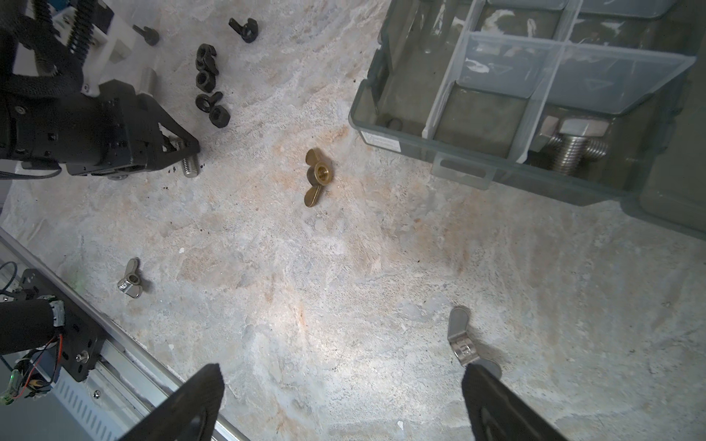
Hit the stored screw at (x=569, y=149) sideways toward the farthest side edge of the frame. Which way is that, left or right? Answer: left
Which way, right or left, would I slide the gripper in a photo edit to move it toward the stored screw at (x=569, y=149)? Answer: right
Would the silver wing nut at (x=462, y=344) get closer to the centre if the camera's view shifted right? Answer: yes
